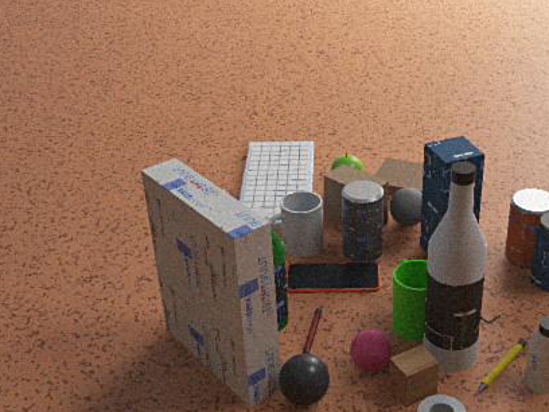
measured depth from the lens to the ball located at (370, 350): 3.7 ft
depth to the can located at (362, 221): 4.3 ft
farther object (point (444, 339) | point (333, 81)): point (333, 81)
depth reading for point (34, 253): 4.7 ft
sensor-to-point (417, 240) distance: 4.6 ft
